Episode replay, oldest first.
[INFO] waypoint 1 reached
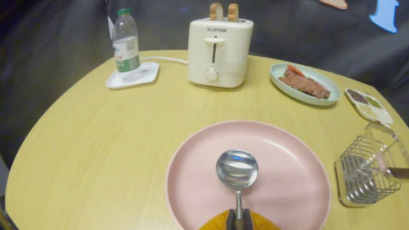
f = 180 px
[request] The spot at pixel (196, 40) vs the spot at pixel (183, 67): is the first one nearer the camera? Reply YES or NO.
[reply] YES
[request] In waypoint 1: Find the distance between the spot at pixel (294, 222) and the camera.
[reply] Its depth is about 14.6 cm.
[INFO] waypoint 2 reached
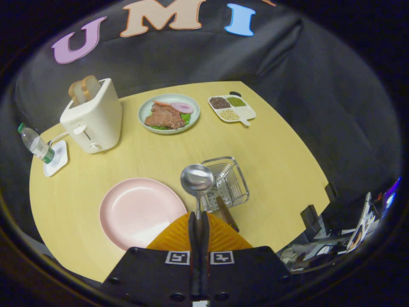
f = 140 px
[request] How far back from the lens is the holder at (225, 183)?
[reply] About 32.7 cm.
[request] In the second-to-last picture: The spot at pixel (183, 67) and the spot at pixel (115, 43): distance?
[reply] Looks like 21.5 cm.
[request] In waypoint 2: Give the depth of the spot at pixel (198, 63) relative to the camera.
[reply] Somewhere near 56.9 cm.
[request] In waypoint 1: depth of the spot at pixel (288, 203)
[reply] The camera is 17.0 cm from the spot at pixel (288, 203).
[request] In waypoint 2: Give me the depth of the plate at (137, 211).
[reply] About 25.9 cm from the camera.
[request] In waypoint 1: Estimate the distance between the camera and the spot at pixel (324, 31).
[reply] Maybe 53.3 cm.
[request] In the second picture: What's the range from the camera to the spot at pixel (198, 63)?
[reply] 56.5 cm.
